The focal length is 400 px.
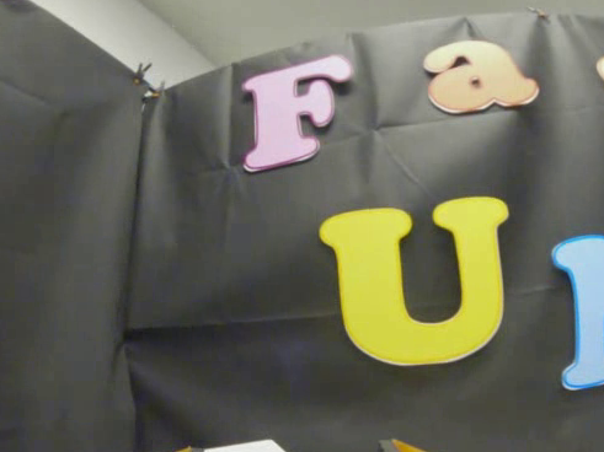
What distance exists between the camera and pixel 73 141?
0.913m

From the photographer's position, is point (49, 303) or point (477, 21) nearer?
point (49, 303)

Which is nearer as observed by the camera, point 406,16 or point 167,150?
point 167,150

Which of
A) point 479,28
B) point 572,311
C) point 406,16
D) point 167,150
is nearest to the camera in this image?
point 572,311

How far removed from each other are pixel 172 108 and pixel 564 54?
1218 mm

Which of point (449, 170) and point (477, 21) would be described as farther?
point (477, 21)

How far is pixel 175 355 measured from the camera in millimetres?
851

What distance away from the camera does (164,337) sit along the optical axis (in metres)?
0.881

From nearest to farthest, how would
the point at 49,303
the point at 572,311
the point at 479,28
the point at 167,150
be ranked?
the point at 572,311, the point at 49,303, the point at 479,28, the point at 167,150

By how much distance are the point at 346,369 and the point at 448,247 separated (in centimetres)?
34.1

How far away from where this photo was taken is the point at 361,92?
3.205ft

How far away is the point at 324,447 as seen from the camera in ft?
2.174

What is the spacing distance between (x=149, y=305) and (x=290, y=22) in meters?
2.545

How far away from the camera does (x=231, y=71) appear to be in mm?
1207

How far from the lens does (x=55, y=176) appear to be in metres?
0.834

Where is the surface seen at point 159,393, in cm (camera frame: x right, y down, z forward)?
(-34.9, 45.3, 82.5)

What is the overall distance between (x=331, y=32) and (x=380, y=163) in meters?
2.282

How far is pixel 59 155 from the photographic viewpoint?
859 millimetres

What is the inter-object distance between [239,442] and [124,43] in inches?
99.64

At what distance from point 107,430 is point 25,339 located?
0.331 meters

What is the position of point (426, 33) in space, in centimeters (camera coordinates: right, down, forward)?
(35.6, -64.8, 97.9)

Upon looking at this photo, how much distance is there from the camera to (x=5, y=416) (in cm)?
51.2

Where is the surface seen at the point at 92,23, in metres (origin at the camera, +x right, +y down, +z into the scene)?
(-1.215, -1.442, 1.827)
